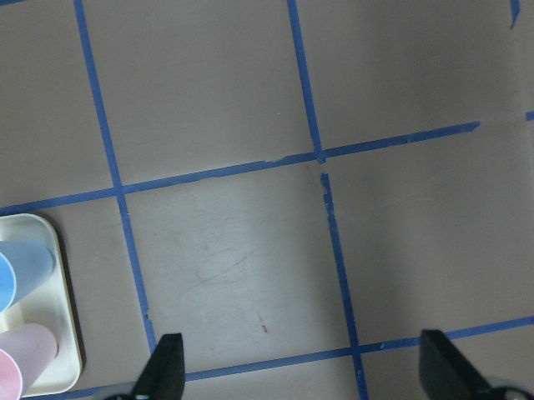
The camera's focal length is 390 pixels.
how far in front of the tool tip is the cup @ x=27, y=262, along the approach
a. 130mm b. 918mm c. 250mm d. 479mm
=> c
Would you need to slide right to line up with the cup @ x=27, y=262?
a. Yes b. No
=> b
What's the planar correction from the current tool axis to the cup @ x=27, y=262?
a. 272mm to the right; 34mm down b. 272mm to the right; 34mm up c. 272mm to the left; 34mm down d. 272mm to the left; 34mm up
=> c
